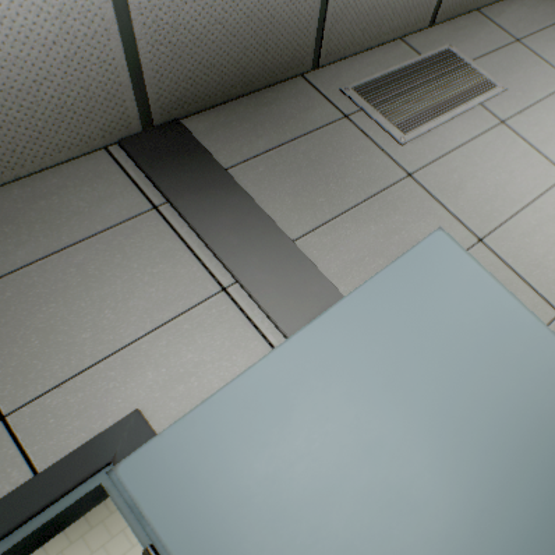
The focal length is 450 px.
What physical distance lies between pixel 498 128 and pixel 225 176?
1604mm

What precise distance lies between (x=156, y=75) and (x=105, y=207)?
592mm

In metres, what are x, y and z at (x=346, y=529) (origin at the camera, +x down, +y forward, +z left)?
(0.74, 1.23, -0.20)

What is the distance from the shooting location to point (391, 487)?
1279mm

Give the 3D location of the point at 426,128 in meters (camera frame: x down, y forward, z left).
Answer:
(-0.80, 2.40, -0.82)

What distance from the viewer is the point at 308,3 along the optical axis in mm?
2236

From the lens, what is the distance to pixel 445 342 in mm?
1511

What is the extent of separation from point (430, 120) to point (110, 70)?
157 cm

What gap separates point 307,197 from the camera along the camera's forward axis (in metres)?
2.09

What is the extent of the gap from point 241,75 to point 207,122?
282 millimetres

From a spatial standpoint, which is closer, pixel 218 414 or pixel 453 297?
pixel 218 414

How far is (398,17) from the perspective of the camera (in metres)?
2.69

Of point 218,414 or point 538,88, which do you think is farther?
point 538,88

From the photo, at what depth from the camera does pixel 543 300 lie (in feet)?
6.12

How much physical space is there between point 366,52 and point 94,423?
2.48 metres

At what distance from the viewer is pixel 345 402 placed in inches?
55.6

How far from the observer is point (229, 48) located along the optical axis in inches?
84.6

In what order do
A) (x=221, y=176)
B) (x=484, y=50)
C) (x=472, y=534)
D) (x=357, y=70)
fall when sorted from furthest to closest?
(x=484, y=50), (x=357, y=70), (x=221, y=176), (x=472, y=534)

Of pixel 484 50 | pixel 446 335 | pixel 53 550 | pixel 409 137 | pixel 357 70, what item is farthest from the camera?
pixel 53 550

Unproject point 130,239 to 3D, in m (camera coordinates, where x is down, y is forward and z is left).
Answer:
(-0.14, 1.90, 0.56)

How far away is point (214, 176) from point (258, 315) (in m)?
0.71

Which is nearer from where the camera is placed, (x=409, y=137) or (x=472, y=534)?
(x=472, y=534)

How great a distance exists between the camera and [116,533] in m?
5.62
